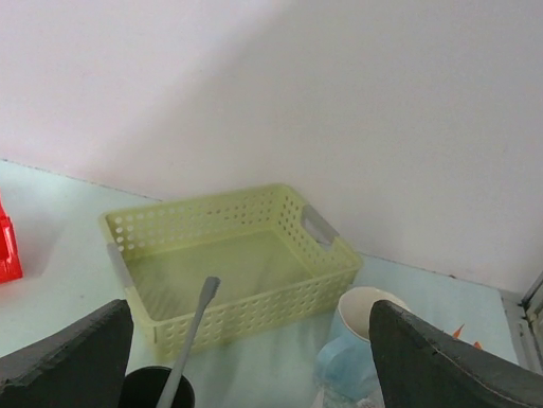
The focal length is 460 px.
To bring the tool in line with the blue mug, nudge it right.
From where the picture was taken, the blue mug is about 464 millimeters away.
